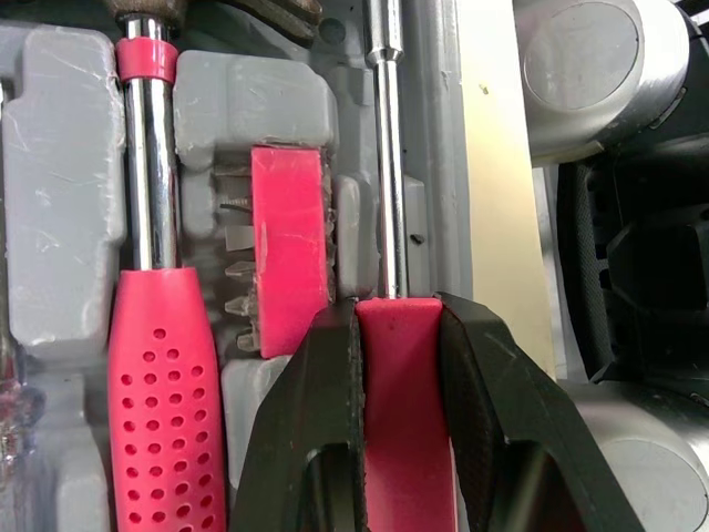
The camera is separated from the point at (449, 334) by 3 inches.
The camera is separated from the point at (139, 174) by 3 inches.
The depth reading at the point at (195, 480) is 3 inches.
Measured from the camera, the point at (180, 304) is 3 inches away.
